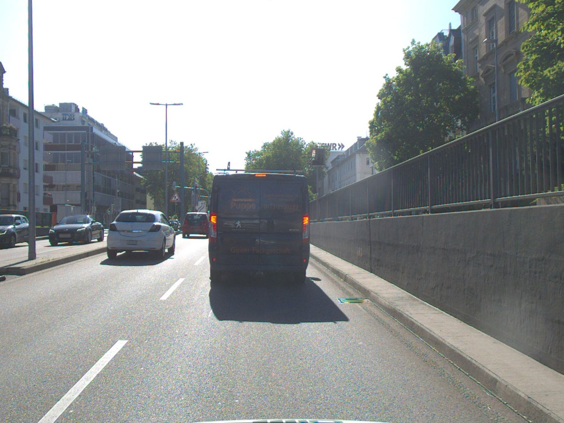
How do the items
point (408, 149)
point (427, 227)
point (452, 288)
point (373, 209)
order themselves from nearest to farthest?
point (452, 288)
point (427, 227)
point (373, 209)
point (408, 149)

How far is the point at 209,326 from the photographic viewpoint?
7.45 metres

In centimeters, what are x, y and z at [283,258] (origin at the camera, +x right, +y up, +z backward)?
(3, -86, -1101)

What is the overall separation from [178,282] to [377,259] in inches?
165

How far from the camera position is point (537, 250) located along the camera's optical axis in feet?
17.7

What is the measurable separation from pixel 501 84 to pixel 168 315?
105 ft

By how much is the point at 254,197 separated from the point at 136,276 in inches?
146

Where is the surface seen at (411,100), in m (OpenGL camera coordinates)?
(8.96, 7.28, -39.57)

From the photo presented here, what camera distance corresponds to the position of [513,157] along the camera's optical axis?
21.5ft

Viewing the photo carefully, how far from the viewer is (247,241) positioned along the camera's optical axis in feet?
36.1

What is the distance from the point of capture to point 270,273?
11102 mm

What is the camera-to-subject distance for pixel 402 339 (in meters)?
6.91

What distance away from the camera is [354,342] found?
21.9 ft

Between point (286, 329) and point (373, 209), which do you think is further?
point (373, 209)

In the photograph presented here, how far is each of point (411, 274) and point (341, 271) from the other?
3772 mm

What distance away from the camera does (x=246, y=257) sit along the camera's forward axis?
432 inches

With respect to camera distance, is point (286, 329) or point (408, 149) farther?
point (408, 149)

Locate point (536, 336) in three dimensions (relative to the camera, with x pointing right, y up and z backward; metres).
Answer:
(2.41, -1.13, -5.47)

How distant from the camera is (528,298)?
5.59 m

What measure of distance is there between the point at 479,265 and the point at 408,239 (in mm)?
2919

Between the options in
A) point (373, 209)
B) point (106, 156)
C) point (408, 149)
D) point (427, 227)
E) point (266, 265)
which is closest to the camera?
point (427, 227)

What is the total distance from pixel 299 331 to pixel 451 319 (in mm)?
1912

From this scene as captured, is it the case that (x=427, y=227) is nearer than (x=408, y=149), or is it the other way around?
(x=427, y=227)
